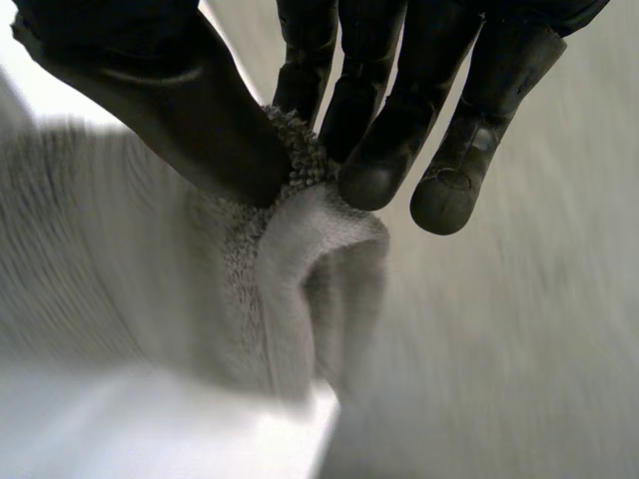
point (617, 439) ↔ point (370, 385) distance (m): 0.374
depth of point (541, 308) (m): 0.562
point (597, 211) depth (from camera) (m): 0.500
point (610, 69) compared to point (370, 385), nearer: point (610, 69)
